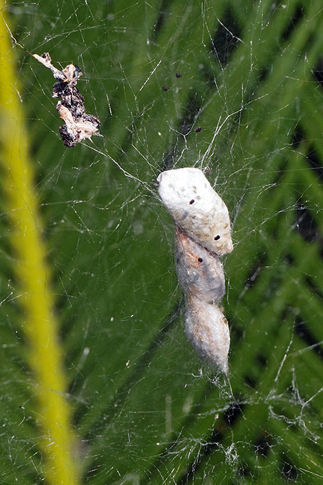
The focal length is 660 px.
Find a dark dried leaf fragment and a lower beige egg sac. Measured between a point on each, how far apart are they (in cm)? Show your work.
Dark dried leaf fragment: pixel (70, 103), depth: about 12.3 cm
Lower beige egg sac: pixel (207, 332), depth: about 13.4 cm
Gap across the image: about 5.1 cm
Depth gap = 13.4 - 12.3 = 1.1 cm
Total distance = sqrt(gap across the image^2 + depth gap^2) = sqrt(5.1^2 + 1.1^2) = 5.2 cm
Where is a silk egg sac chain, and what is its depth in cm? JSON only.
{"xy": [200, 258], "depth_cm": 12.5}
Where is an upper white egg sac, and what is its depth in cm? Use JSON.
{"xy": [197, 208], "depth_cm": 11.9}
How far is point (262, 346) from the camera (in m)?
0.150
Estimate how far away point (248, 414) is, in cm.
15.7
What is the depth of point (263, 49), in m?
0.126
